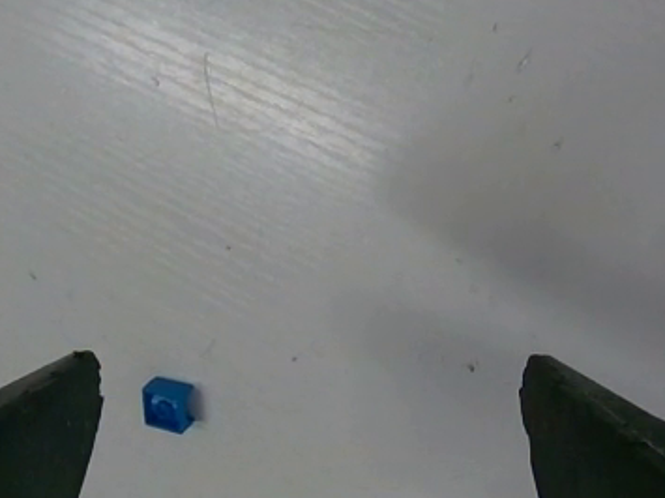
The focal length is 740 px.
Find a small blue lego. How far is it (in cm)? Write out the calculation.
Location: (165, 395)
Endpoints: (168, 379), (168, 431)
Size in the image = 431 - 379 = 52 px
Physical size ≈ 1.9 cm
Depth = focal length × physical size / size in the image = 740 × 1.9 / 52 = 27.0 cm
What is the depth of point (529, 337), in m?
0.211
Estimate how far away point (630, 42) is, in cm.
17.5
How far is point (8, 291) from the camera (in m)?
0.280
